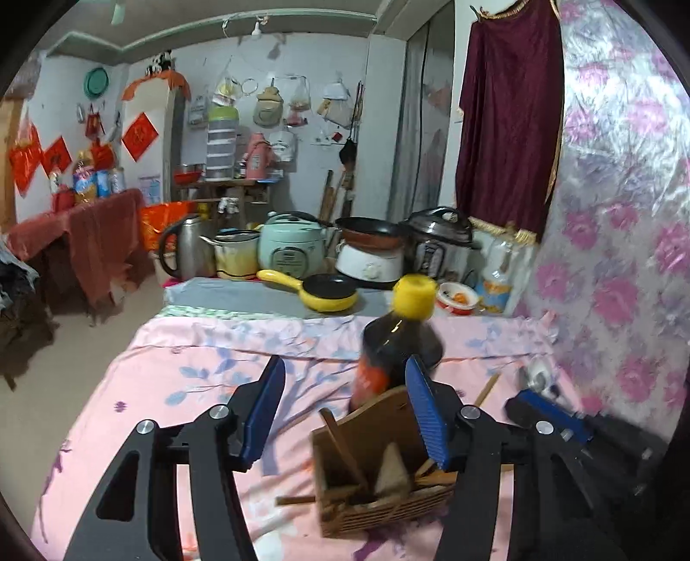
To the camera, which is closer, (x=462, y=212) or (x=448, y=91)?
(x=462, y=212)

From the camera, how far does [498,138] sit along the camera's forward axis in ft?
2.355

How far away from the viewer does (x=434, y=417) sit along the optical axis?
8.3 cm

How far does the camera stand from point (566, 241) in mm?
483

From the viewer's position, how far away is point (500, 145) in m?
0.713

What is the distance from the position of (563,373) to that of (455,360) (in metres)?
0.319

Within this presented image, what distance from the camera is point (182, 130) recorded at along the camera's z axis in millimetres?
1721

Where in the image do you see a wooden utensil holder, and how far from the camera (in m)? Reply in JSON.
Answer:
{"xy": [380, 488], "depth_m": 0.193}

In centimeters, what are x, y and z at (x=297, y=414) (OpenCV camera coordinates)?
(-7.4, 18.3, 37.0)

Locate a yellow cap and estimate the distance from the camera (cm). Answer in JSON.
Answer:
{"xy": [415, 297], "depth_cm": 19.9}

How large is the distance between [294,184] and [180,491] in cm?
231.1

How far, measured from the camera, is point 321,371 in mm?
461

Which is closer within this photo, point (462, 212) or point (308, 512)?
point (308, 512)

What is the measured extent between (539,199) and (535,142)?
0.162 metres

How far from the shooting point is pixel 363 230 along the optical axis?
36.09 inches

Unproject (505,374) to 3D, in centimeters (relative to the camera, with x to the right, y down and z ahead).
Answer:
(34.2, 17.4, 47.7)

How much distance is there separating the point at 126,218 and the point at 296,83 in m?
1.736

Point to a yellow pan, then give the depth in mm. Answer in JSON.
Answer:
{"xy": [328, 293], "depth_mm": 668}

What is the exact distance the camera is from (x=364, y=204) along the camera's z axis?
2.141m

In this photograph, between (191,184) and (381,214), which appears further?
(381,214)
